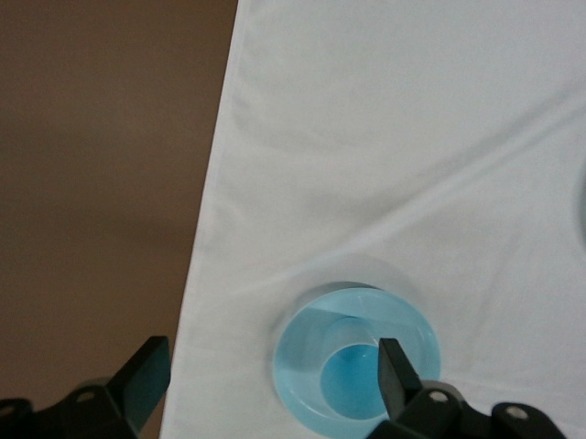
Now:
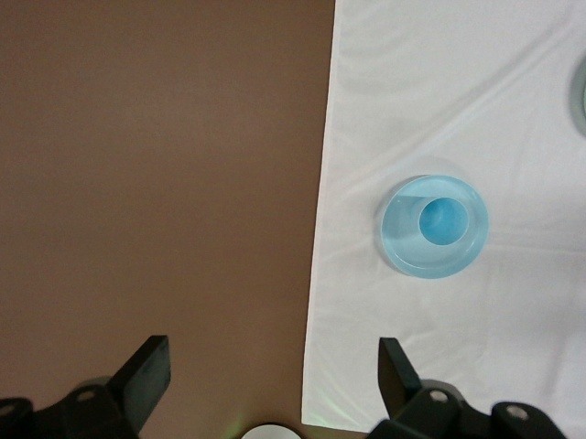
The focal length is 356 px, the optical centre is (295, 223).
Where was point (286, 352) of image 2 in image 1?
out of view
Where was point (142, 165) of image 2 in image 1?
out of view
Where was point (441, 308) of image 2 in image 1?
out of view
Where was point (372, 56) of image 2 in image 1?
[289, 89]
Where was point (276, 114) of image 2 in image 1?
[130, 157]
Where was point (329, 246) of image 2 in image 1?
[195, 367]
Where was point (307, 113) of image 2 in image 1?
[178, 163]
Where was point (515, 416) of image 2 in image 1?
on the gripper
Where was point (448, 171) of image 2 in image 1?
[389, 281]
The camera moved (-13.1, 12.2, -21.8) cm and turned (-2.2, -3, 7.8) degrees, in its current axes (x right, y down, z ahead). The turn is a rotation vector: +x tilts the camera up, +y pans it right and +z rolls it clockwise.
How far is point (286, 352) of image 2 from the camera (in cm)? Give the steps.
Match in image 1: out of view, so can't triangulate
Depth ≈ 68.4 cm
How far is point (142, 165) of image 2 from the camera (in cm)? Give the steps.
Match in image 1: out of view, so can't triangulate
Depth ≈ 62.0 cm
